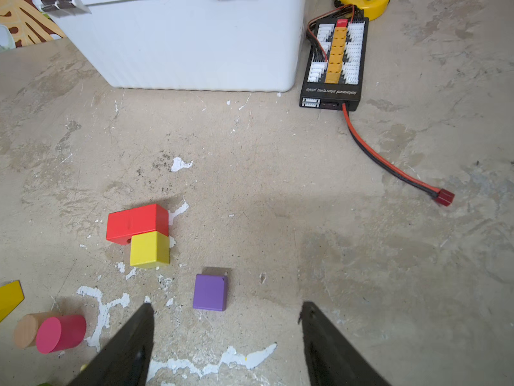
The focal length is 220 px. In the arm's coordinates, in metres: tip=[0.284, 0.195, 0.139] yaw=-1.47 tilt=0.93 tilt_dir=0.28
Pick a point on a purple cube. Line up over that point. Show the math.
Purple cube: at (210, 286)
Going straight down, the gripper lands at: (255, 308)
Offset right in the picture ~ -0.040 m
Offset up in the picture ~ 0.018 m
Picture right, in the arm's axes = (cos(yaw), sin(yaw)) = (cos(-1.47), sin(-1.47)) = (0.101, -0.995)
Picture up, in the arm's axes = (-sin(yaw), cos(yaw)) = (0.995, 0.101)
Move = offset right * picture right + offset up * picture up = -0.040 * (0.101, -0.995) + 0.018 * (0.995, 0.101) = (0.014, 0.042) m
Goal = tip + move = (0.284, 0.195) + (0.014, 0.042) = (0.298, 0.237) m
Length of the move = sqrt(0.014**2 + 0.042**2) = 0.044 m
Lined up before moving (within 0.02 m)? 0.044 >= 0.02, so no
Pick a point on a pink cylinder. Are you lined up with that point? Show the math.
Pink cylinder: at (60, 334)
Going straight down, the gripper lands at: (255, 308)
Offset right in the picture ~ -0.187 m
Offset up in the picture ~ -0.019 m
Picture right, in the arm's axes = (cos(yaw), sin(yaw)) = (cos(-1.47), sin(-1.47)) = (0.101, -0.995)
Picture up, in the arm's axes = (-sin(yaw), cos(yaw)) = (0.995, 0.101)
Move = offset right * picture right + offset up * picture up = -0.187 * (0.101, -0.995) + (-0.019) * (0.995, 0.101) = (-0.038, 0.184) m
Goal = tip + move = (0.284, 0.195) + (-0.038, 0.184) = (0.246, 0.379) m
Length of the move = sqrt((-0.038)**2 + 0.184**2) = 0.188 m
Lined up (within 0.02 m)? 0.188 >= 0.02, so no
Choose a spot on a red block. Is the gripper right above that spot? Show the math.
Red block: at (146, 219)
Going straight down, the gripper lands at: (255, 308)
Offset right in the picture ~ -0.110 m
Offset up in the picture ~ 0.083 m
Picture right, in the arm's axes = (cos(yaw), sin(yaw)) = (cos(-1.47), sin(-1.47)) = (0.101, -0.995)
Picture up, in the arm's axes = (-sin(yaw), cos(yaw)) = (0.995, 0.101)
Move = offset right * picture right + offset up * picture up = -0.110 * (0.101, -0.995) + 0.083 * (0.995, 0.101) = (0.071, 0.118) m
Goal = tip + move = (0.284, 0.195) + (0.071, 0.118) = (0.355, 0.313) m
Length of the move = sqrt(0.071**2 + 0.118**2) = 0.138 m
Lined up (within 0.02 m)? 0.138 >= 0.02, so no
